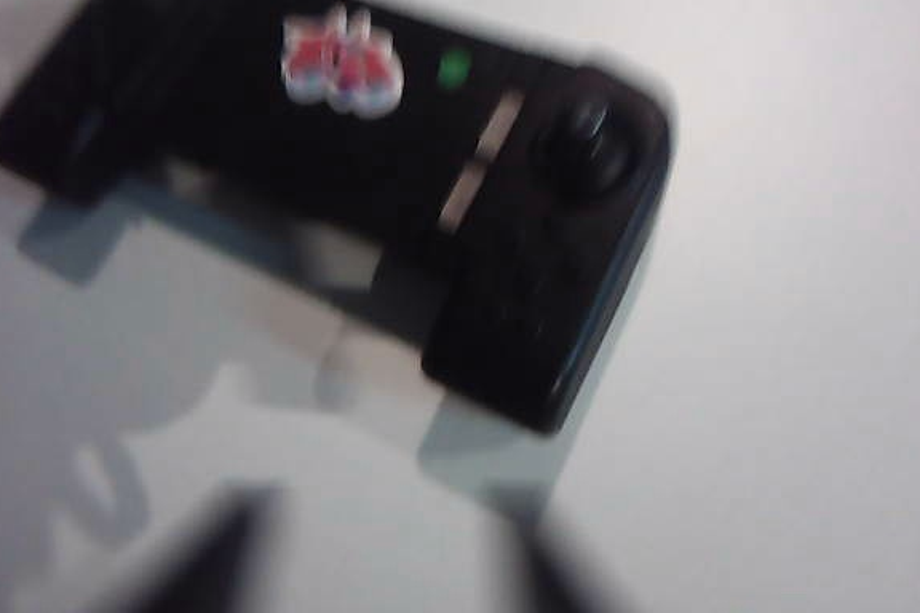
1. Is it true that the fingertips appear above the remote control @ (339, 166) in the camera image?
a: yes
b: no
b
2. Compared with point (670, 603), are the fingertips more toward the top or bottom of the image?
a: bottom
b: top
b
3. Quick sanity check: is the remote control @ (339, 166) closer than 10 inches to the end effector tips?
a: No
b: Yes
b
